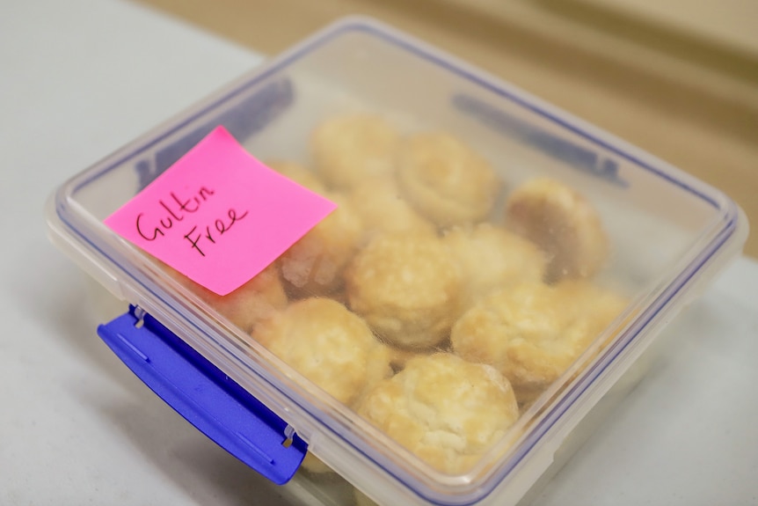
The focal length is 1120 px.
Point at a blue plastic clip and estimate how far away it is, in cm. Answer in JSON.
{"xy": [205, 396], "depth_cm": 46.9}
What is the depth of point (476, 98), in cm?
59.7
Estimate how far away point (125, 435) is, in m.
0.52
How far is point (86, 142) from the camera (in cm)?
65.5
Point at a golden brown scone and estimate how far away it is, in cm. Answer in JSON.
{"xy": [531, 332], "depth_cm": 48.7}
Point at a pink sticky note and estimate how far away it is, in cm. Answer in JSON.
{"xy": [219, 215], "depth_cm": 52.7}
